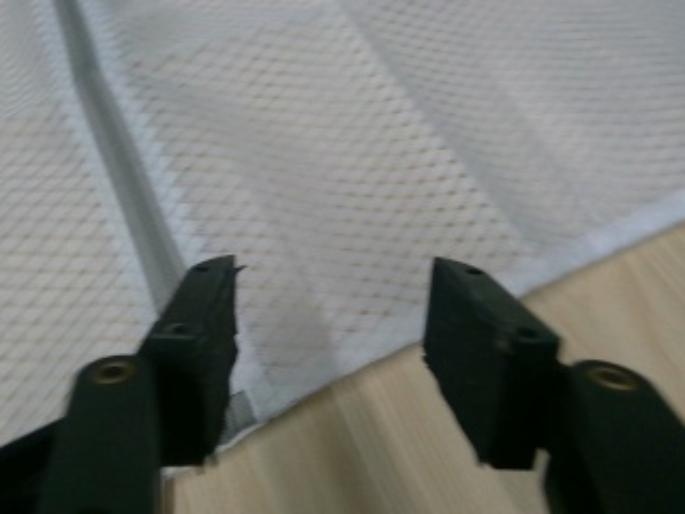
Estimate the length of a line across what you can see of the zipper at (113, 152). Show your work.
Real span: about 1.4 cm
Endpoints: (101, 157), (133, 145)
Apparent span = sqrt((133 - 101)^2 + (157 - 145)^2) = 34 px
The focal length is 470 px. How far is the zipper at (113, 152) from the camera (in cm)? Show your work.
Distance = focal length * real span / apparent span = 470 * 1.4 / 34 = 19.4 cm
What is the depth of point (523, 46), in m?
0.207
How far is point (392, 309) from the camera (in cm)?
16.1
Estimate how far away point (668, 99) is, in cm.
19.4
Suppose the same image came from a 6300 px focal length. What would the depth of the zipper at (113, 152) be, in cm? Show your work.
Distance = focal length * real span / apparent span = 6300 * 1.4 / 34 = 259.4 cm
